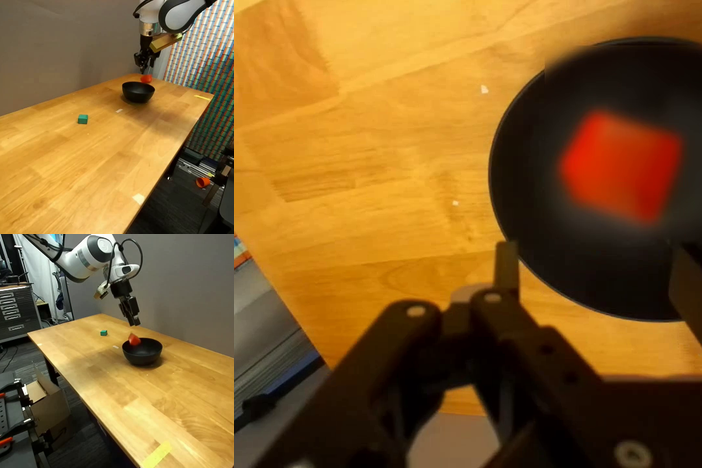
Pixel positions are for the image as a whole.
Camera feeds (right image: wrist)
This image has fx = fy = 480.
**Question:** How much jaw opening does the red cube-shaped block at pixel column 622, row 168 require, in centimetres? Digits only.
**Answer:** 7.0

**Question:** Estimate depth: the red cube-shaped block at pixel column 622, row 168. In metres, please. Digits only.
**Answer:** 0.299

